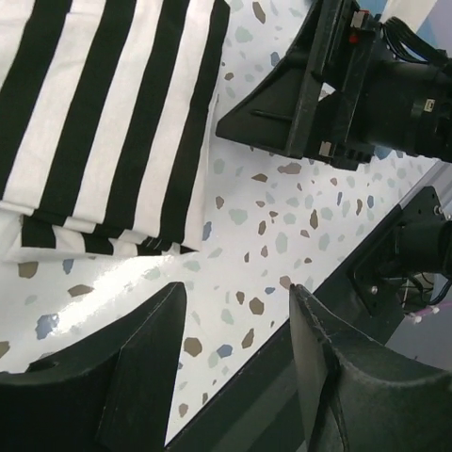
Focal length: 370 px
How far do the fingertips need to slide left or right to match up with the striped cloth near x=82, y=99? Give it in m. Roughly is fine. Answer in JSON. Count right as positive.
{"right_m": -0.11}
What forward distance along the gripper's pointing direction separates the fingertips from the striped cloth near x=82, y=99? Give it in m. Roughly is fine. Answer in JSON.
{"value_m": 0.16}
